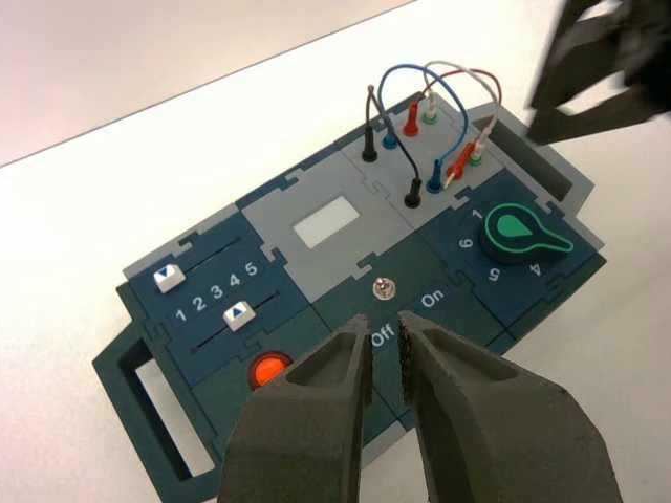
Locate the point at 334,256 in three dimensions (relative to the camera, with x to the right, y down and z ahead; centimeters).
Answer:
(0.0, 0.4, 34.6)

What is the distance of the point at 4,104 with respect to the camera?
1.498 ft

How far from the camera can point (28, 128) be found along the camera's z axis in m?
0.445

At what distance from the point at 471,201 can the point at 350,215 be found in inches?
3.83

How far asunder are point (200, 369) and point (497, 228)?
0.231 m

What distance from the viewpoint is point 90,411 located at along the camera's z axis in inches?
12.89

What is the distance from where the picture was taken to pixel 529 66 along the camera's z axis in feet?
1.540

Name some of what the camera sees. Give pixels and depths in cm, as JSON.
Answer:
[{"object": "grey panel", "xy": [376, 198], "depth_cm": 36.6}]

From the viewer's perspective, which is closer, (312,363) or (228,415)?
(312,363)

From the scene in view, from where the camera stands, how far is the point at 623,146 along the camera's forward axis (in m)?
0.429

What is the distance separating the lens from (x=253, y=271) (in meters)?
0.343

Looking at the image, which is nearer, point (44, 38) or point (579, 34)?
point (579, 34)

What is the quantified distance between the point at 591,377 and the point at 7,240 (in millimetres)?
484

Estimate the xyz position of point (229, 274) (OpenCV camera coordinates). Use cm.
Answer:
(-7.9, 1.7, 34.3)

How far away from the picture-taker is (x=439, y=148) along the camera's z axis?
38.5 cm

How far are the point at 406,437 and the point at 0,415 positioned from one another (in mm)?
287

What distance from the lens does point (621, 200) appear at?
1.299 feet

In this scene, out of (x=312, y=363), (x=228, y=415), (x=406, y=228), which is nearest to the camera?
(x=312, y=363)
